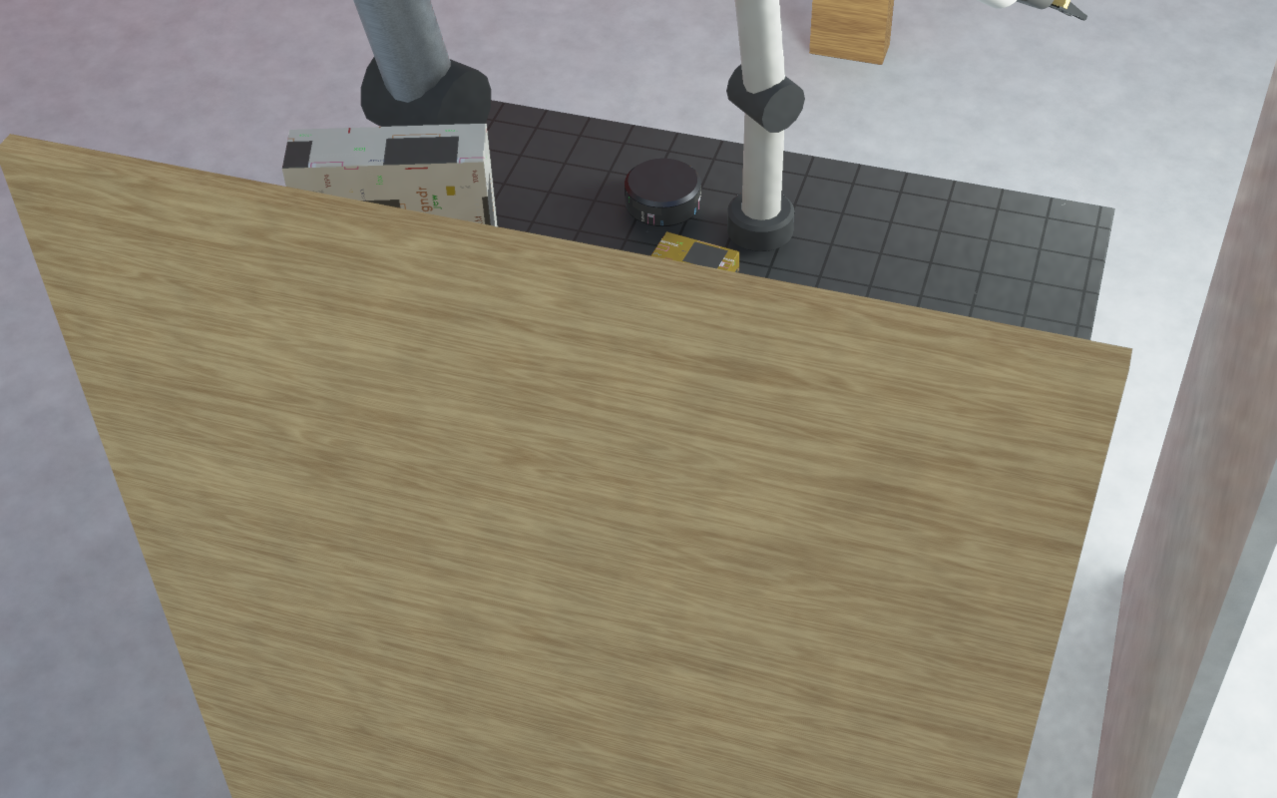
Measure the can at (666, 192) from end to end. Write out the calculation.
Real span ≈ 8.3 cm
Edges: (625, 192), (700, 192)
Span in pixels = 700 - 625 = 75 px
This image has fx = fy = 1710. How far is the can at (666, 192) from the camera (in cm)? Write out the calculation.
Distance = focal length * real span / span in pixels = 1710 * 8.3 / 75 = 189.2 cm
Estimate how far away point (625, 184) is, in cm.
188.7
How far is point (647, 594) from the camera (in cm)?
135.8
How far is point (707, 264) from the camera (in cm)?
179.7
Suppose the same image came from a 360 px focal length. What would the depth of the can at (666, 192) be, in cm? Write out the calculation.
Distance = focal length * real span / span in pixels = 360 * 8.3 / 75 = 39.8 cm
